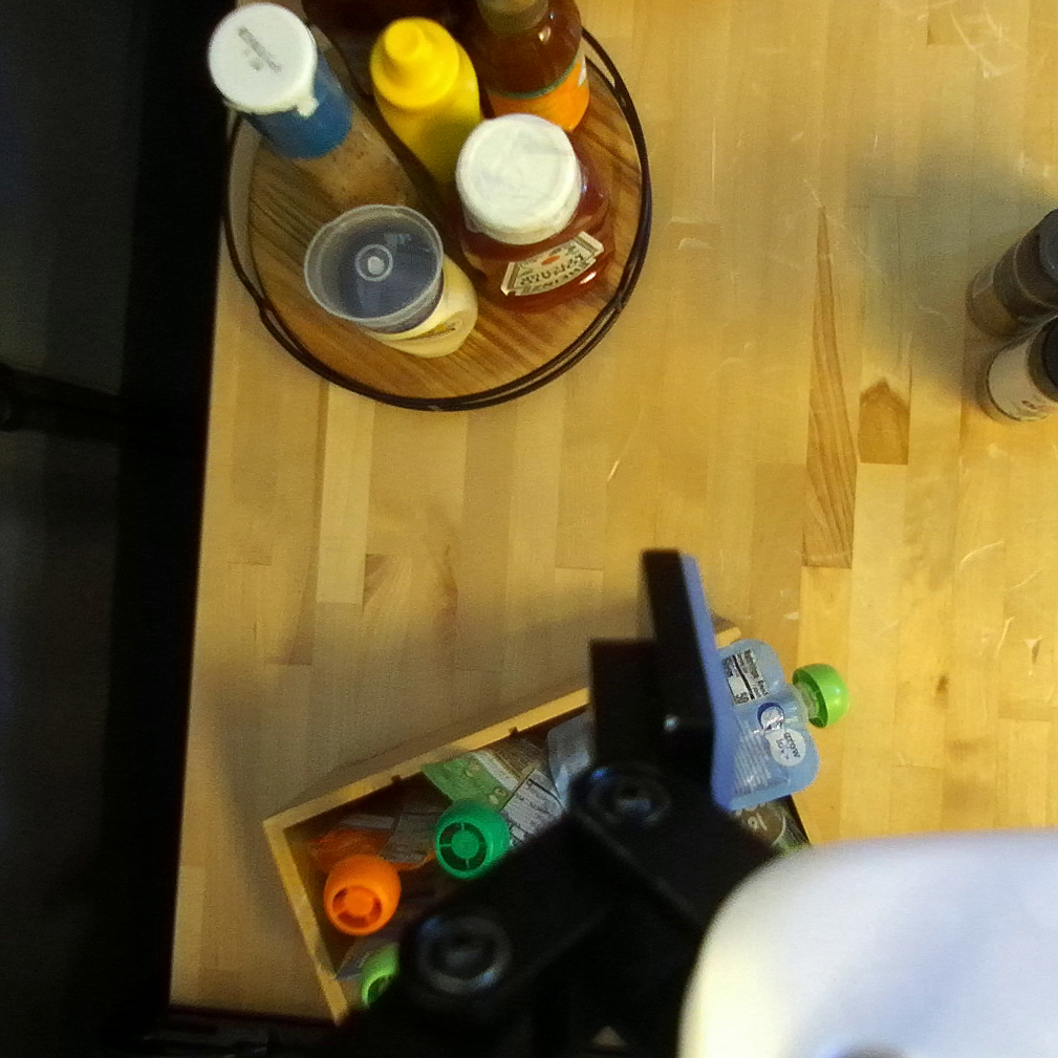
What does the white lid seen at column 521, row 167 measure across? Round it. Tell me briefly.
The true width of the white lid seen at column 521, row 167 is 0.05 meters.

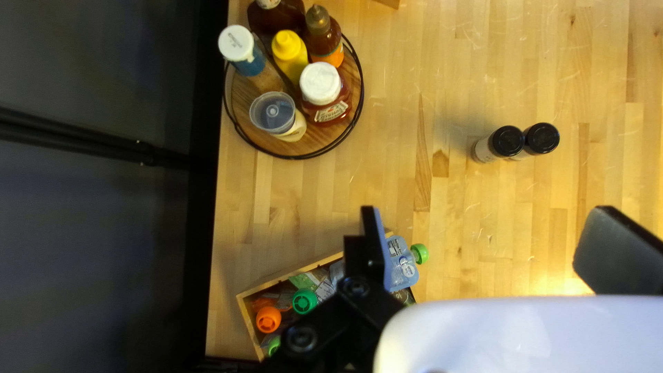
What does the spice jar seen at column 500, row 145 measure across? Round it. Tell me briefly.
The true width of the spice jar seen at column 500, row 145 is 0.04 meters.

